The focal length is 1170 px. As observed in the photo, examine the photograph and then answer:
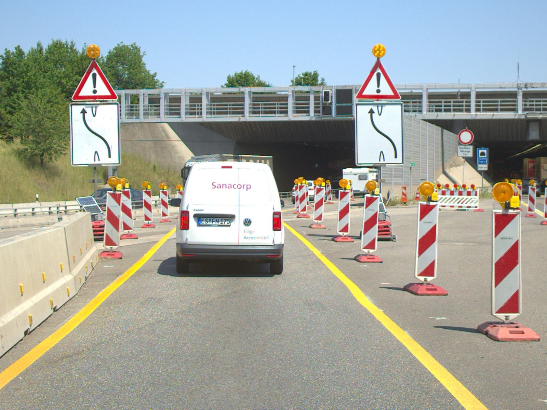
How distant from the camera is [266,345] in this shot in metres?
11.1

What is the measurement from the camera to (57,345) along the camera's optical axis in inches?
432

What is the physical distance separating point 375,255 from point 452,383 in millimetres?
15417

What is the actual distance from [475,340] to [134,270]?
9.10 meters

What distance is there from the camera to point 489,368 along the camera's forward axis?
9885mm

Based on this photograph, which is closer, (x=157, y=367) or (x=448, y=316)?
(x=157, y=367)

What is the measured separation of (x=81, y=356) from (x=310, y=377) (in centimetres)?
218

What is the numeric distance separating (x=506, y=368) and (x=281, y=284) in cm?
785

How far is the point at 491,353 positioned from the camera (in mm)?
11210

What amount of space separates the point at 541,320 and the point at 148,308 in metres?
4.63

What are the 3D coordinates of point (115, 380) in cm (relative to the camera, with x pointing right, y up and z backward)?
(-123, -135, -909)

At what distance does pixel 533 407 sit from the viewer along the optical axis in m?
8.20

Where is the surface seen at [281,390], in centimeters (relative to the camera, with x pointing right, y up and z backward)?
(6, -137, -872)

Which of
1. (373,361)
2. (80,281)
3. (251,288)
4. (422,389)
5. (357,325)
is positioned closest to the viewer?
(422,389)

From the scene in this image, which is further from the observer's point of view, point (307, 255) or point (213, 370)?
point (307, 255)

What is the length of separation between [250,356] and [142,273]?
8645 millimetres

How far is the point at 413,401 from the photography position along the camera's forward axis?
332 inches

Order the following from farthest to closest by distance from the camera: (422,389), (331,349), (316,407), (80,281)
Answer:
(80,281) → (331,349) → (422,389) → (316,407)

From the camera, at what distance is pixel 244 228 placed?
17947 millimetres

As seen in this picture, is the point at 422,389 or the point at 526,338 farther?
the point at 526,338

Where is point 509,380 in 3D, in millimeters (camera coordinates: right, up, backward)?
(1865, -1379, -9281)

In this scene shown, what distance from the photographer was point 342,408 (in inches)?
316

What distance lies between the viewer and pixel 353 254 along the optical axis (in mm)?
24443
